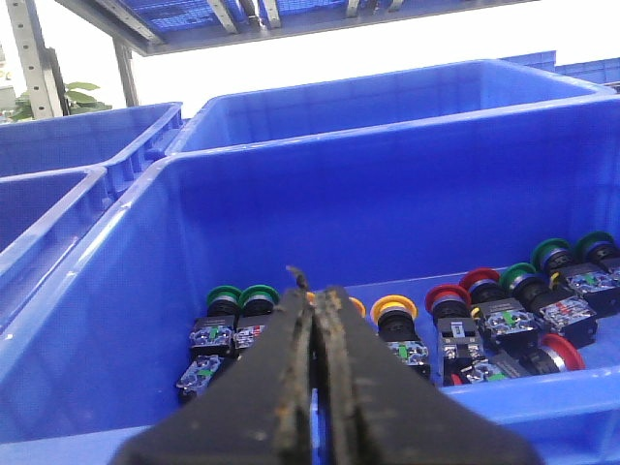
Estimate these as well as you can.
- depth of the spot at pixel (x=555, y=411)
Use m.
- 0.131 metres
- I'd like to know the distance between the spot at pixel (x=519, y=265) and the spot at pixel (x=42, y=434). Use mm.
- 368 millimetres
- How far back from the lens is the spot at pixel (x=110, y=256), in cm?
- 28.4 centimetres
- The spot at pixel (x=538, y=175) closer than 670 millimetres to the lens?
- yes
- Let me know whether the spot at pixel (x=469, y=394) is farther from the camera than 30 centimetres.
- no
